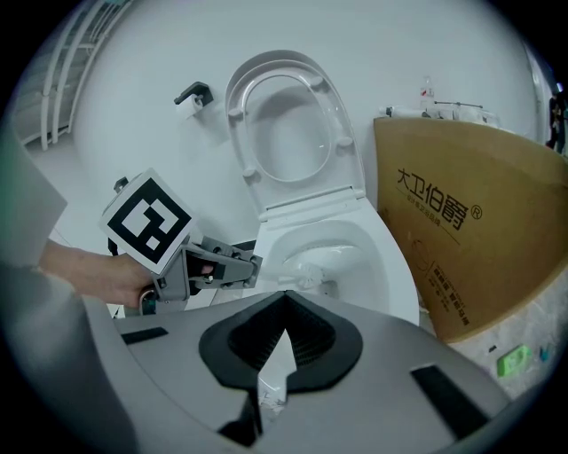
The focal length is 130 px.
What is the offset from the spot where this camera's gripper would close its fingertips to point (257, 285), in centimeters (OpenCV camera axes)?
(-5.7, 8.5, 17.9)

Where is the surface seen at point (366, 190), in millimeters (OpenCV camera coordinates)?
(495, -215, 730)

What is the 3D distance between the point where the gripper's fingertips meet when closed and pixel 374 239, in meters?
0.267

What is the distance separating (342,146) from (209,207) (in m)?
0.910

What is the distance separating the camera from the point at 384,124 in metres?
0.420

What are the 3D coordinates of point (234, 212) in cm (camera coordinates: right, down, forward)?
(-35.8, -9.1, 90.3)

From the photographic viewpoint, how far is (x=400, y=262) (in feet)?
0.670

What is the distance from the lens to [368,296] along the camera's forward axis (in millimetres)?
293

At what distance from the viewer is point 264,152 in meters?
0.415

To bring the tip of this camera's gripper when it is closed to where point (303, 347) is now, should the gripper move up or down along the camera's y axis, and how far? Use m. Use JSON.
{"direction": "down", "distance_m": 0.035}

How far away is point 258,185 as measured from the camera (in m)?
0.436

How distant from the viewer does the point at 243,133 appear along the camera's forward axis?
0.354 meters

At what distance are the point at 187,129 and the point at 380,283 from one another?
1.076 metres

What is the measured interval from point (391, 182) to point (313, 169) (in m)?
0.433

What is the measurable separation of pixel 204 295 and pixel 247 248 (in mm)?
502

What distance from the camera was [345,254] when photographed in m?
0.428

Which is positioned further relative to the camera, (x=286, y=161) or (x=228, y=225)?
(x=228, y=225)

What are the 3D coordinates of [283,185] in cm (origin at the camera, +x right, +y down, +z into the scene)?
(-0.7, -12.9, 42.5)

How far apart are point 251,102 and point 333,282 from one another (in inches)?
28.46

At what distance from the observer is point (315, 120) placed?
35.9 centimetres

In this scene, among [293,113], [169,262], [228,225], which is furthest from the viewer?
[228,225]

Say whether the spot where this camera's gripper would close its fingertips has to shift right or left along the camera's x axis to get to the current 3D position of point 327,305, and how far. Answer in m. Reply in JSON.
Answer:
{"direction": "right", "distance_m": 0.034}

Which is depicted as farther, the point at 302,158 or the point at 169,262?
the point at 302,158

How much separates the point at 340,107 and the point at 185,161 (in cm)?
89.4

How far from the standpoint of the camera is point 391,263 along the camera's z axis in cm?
21.1

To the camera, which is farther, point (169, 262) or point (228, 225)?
point (228, 225)

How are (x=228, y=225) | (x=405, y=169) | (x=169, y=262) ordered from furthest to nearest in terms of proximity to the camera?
(x=228, y=225), (x=405, y=169), (x=169, y=262)
